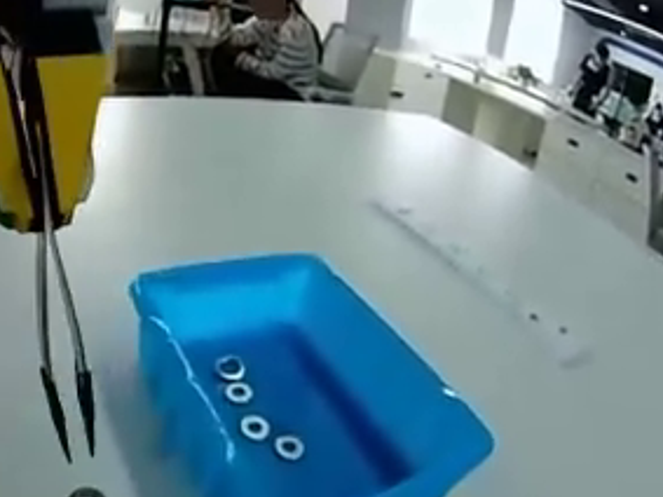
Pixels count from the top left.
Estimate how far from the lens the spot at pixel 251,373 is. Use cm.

It's about 27.6 centimeters away.

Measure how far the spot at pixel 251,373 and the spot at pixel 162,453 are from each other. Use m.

Close to 0.077 meters.

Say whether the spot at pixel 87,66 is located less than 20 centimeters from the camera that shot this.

Yes.

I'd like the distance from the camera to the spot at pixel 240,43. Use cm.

About 219.9 centimeters from the camera.

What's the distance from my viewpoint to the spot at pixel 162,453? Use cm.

Looks like 21.2 centimeters.

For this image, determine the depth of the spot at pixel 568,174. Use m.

About 2.434 meters.

